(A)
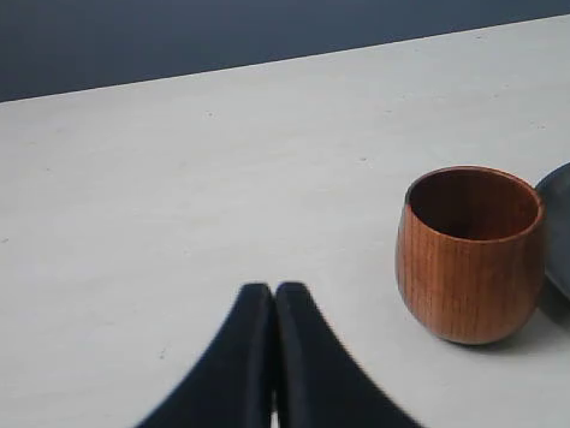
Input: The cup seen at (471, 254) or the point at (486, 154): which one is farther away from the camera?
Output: the point at (486, 154)
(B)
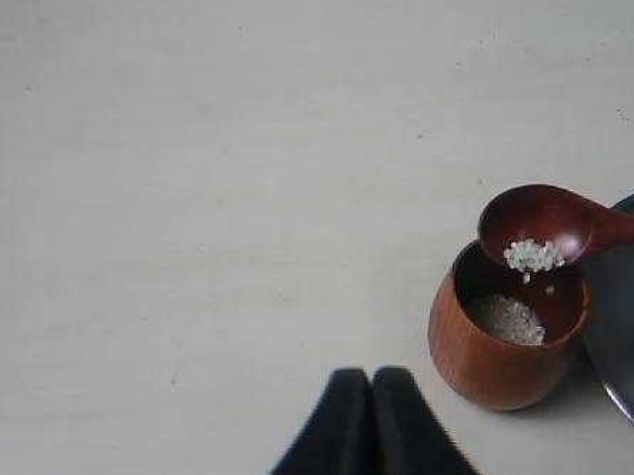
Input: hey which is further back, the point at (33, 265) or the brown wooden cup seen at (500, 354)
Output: the point at (33, 265)
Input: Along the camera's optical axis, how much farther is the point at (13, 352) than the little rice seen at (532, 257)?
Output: 6.8 cm
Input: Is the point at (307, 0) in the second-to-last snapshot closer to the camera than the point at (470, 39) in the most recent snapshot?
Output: nope
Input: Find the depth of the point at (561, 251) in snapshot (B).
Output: 33.2 cm
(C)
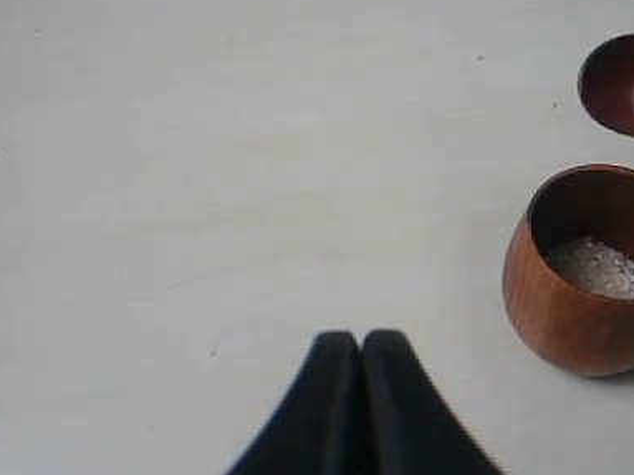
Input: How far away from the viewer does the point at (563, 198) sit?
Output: 35.7 cm
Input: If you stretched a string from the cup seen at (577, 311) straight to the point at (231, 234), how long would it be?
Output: 18.8 cm
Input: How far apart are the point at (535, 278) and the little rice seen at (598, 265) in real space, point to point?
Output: 7.0 cm
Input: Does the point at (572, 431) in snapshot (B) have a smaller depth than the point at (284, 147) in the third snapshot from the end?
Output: yep
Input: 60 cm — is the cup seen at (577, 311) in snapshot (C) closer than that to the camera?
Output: yep
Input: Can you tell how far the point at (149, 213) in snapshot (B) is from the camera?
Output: 45.6 cm
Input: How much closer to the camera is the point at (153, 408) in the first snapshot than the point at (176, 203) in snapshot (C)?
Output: 12.4 cm
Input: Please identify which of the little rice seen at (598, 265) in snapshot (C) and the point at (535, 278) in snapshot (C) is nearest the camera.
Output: the point at (535, 278) in snapshot (C)
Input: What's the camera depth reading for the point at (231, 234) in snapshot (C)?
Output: 43.4 cm
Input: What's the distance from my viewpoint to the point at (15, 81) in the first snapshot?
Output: 88.1 cm
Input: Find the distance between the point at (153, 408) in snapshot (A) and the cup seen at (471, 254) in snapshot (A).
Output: 18.3 cm
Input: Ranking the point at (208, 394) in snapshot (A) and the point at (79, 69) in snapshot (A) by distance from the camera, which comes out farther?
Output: the point at (79, 69) in snapshot (A)
